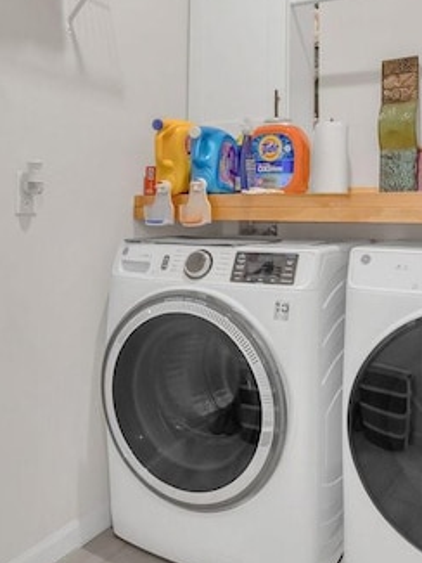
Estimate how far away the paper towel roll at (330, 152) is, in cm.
186.6
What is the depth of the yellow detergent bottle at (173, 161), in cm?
193.6
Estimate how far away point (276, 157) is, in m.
1.896
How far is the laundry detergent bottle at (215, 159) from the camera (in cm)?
193.8
